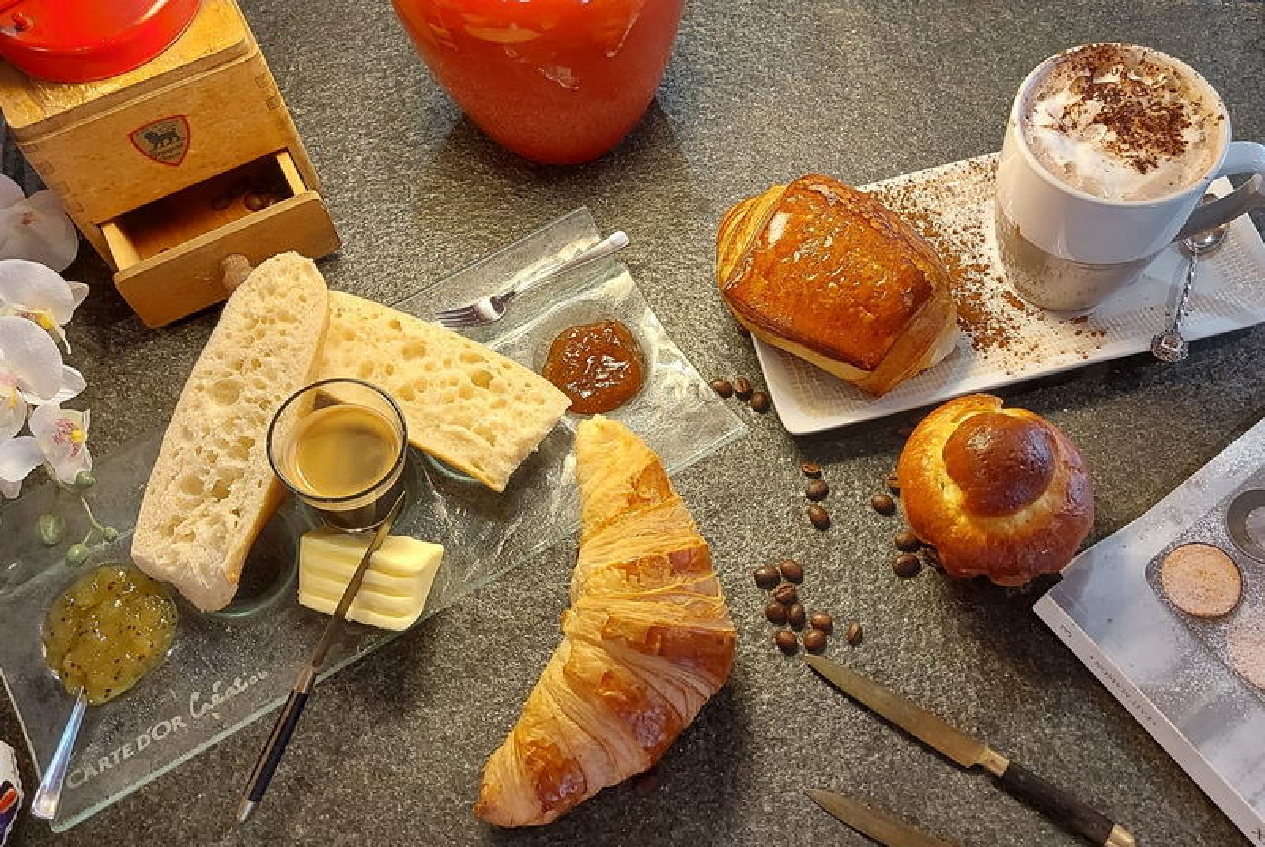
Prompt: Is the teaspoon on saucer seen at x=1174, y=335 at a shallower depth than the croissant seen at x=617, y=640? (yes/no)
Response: no

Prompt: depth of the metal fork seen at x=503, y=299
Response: 67.1cm from the camera.

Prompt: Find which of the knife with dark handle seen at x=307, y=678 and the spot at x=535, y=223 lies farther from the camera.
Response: The spot at x=535, y=223.

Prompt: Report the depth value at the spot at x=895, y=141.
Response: It's about 72.8cm away.

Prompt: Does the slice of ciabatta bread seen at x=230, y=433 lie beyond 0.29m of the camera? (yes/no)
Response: yes

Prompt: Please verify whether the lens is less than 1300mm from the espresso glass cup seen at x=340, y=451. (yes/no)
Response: yes

